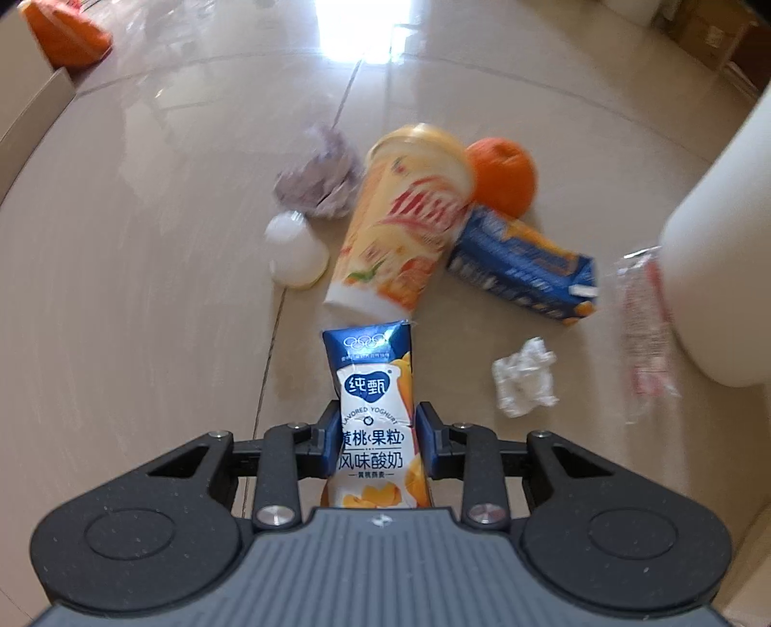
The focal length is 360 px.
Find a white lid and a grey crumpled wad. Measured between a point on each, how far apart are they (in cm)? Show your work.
White lid: at (296, 251), depth ≈ 24.4 cm
Grey crumpled wad: at (320, 175), depth ≈ 27.1 cm
Gap in the image plane ≈ 7.0 cm
Depth gap = 27.1 - 24.4 = 2.7 cm
Distance = √(gap in the image plane² + depth gap²) = √(7.0² + 2.7²) = 7.5 cm
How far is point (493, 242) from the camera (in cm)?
24.6
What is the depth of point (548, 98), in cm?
37.7
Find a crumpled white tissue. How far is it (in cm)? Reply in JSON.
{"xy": [525, 376], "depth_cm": 22.8}
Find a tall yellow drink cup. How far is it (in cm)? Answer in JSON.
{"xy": [399, 222], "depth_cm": 22.0}
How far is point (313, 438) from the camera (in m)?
0.104
